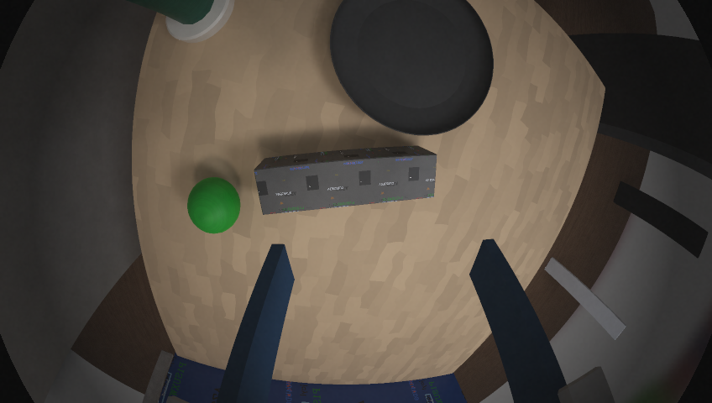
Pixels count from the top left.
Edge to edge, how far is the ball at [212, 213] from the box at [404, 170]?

About 3 cm.

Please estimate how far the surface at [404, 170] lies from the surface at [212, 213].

About 21 cm.

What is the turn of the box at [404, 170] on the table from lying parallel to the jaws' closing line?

About 1°.

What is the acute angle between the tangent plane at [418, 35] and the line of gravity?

About 90°.

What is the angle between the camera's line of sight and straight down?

About 25°.

